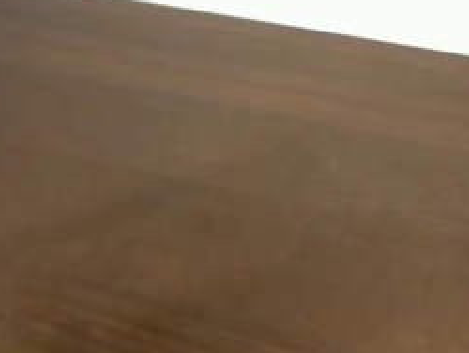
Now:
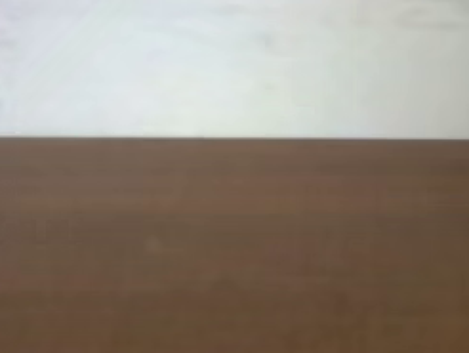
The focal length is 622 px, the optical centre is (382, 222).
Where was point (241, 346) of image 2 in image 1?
[390, 277]
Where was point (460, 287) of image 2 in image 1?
out of view
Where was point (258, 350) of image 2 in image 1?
[403, 284]
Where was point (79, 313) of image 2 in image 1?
[275, 221]
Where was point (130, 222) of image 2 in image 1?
[315, 133]
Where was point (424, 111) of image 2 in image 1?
out of view
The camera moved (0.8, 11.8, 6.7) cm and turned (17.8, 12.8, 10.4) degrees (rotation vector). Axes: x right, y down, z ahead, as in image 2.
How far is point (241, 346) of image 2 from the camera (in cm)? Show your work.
Same point in image 1: (390, 277)
Lens distortion: small
Corrected for the turn = (390, 277) rotated by (-17.8, -12.8, -10.4) degrees = (273, 498)
Shift in y = 498 - 346 = 152 px
Pixels from centre = 498 - 222 = 276 px
Depth = (focal length × move down - pixels from centre × move ahead) / shift = (622 × 11.8 - 276 × 6.7) / 152 = (7339.6 - 1849.2) / 152 = 5490.4 / 152 = 36.1 cm
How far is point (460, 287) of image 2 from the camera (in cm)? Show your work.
Same point in image 1: out of view, so can't triangulate
Depth ≈ 41.2 cm
